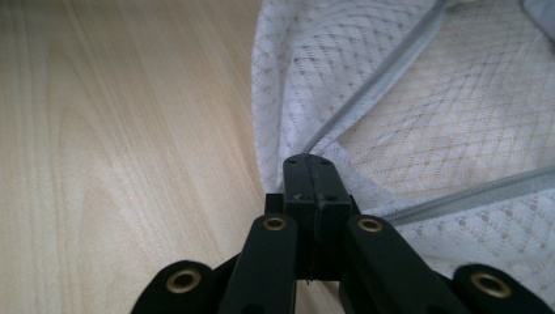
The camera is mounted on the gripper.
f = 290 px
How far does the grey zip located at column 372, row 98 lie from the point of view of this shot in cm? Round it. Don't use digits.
twelve centimetres
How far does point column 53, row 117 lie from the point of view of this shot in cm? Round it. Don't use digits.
thirteen centimetres
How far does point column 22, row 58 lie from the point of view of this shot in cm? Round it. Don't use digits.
fourteen centimetres
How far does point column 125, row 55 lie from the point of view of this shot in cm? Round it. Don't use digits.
fourteen centimetres
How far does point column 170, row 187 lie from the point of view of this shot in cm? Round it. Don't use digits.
eleven centimetres
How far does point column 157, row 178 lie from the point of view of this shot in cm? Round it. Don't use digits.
twelve centimetres
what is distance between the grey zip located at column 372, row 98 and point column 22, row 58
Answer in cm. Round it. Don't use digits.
seventeen centimetres
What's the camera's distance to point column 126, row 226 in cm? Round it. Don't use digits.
eleven centimetres
